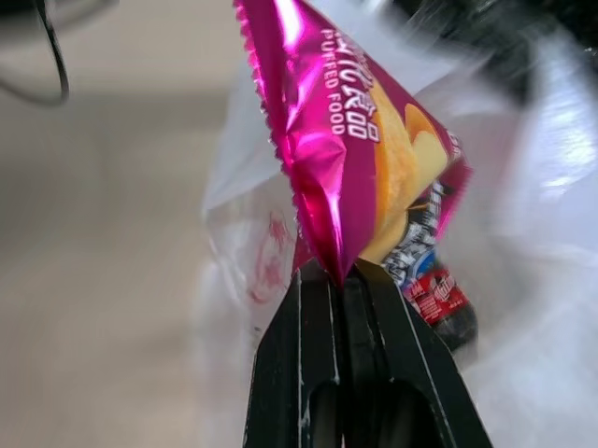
sensor-to-point column 291, row 103 distance (cm) = 8.6
point column 390, row 167 range from camera (cm) = 9.2
the shiny pink chip packet at column 356, row 159 z distance from camera (cm) = 8.2
